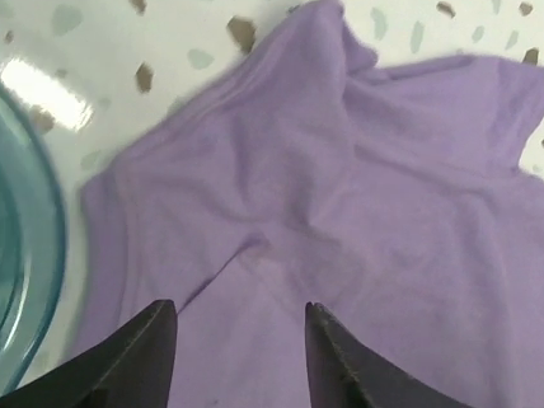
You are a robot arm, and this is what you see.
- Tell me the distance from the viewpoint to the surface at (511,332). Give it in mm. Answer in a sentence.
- The distance from the camera to the surface at (511,332) is 348 millimeters.
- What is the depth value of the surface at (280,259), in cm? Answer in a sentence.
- Seen from the camera, the surface at (280,259) lies at a depth of 28.3 centimeters.
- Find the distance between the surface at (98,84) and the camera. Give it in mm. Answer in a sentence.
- The surface at (98,84) sits 245 millimeters from the camera.
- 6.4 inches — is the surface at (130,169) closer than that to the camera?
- no
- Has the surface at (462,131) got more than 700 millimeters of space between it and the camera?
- no
